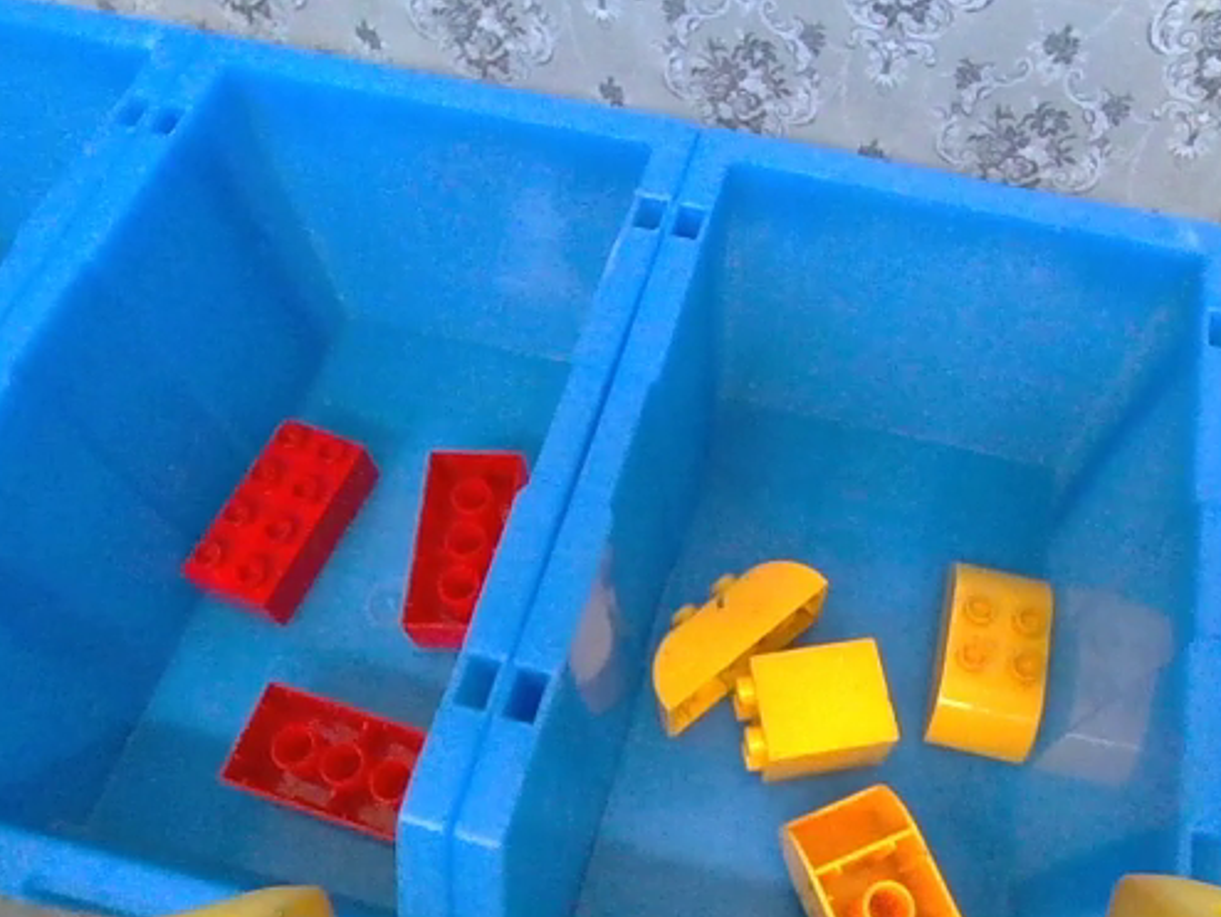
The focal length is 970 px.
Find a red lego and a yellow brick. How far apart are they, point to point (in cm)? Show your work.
Red lego: at (268, 545), depth ≈ 31.3 cm
Yellow brick: at (987, 710), depth ≈ 29.6 cm
Gap across the image ≈ 23.5 cm
Depth gap = 31.3 - 29.6 = 1.7 cm
Total distance = sqrt(gap across the image^2 + depth gap^2) = sqrt(23.5^2 + 1.7^2) = 23.6 cm
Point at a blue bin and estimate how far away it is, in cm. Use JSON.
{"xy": [893, 371], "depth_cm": 32.8}
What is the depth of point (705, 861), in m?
0.29
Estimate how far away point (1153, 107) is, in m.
0.35
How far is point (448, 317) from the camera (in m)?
0.36
